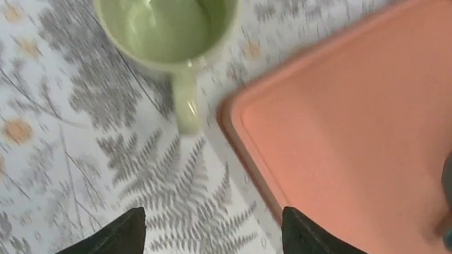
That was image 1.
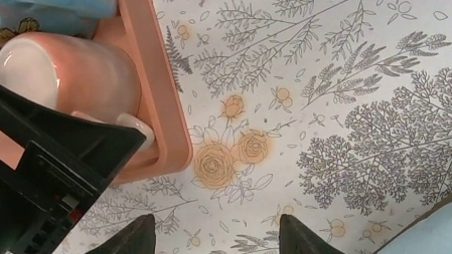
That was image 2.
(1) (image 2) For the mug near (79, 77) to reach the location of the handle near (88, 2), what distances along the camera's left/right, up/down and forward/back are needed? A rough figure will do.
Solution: 1 centimetre to the right, 6 centimetres up and 0 centimetres back.
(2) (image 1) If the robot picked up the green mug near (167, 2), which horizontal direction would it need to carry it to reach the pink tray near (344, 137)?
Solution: Right.
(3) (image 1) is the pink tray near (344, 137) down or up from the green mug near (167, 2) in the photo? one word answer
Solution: Down.
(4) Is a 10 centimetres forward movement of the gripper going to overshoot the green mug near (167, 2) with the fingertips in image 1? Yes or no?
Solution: No.
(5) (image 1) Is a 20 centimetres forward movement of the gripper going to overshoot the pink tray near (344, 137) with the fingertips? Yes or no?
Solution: Yes.
